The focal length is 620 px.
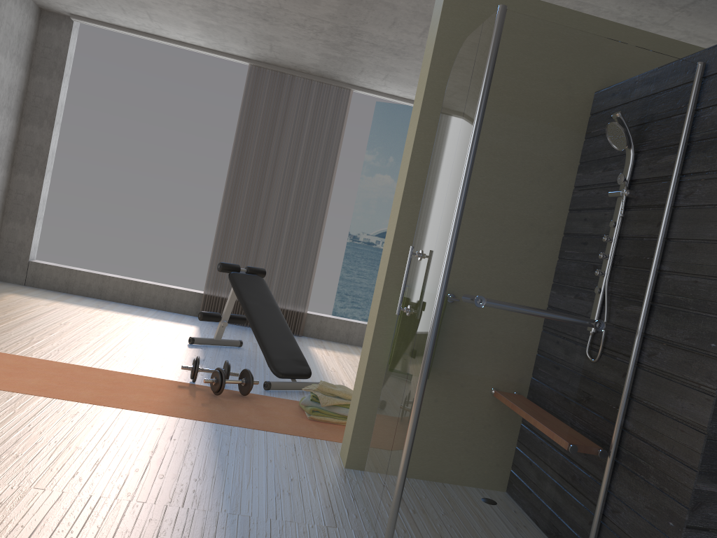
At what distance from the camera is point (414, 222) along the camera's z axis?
3.11 meters

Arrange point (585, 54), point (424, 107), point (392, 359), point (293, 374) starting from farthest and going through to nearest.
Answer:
1. point (293, 374)
2. point (424, 107)
3. point (392, 359)
4. point (585, 54)

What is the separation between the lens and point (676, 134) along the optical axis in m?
2.38

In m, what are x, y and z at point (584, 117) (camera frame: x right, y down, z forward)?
(0.84, -0.56, 2.31)

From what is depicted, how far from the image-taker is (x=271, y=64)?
6.48 metres

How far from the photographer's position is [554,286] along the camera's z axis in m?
2.34

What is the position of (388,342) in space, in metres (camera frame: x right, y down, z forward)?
(0.15, 0.37, 3.13)

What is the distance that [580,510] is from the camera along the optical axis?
95.6 inches

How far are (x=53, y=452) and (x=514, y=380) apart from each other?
1.93 m

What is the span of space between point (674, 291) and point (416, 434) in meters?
1.09

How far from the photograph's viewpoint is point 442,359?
2297mm

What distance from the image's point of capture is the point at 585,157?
2.33 m

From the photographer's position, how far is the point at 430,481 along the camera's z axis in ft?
7.62

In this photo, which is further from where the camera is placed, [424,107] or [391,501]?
[424,107]

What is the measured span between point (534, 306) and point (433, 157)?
2.71 ft

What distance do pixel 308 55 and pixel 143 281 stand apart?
2921mm

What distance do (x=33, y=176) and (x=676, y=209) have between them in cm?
603

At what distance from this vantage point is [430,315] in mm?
2324

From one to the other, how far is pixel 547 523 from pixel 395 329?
3.25 feet

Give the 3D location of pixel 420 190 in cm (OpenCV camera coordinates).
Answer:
(31, -39, 310)

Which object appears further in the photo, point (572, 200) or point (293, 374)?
point (293, 374)

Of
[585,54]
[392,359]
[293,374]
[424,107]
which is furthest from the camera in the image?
[293,374]

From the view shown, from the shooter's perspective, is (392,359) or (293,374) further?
(293,374)
